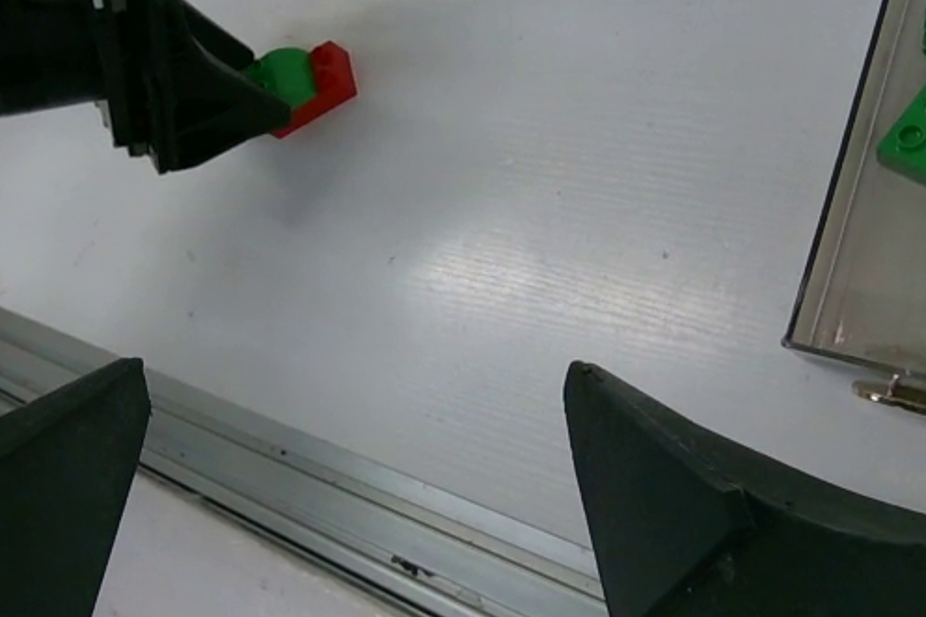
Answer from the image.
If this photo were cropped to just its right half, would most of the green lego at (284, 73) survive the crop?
no
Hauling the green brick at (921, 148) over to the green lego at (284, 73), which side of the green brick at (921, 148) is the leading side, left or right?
left
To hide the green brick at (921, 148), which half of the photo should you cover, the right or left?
right
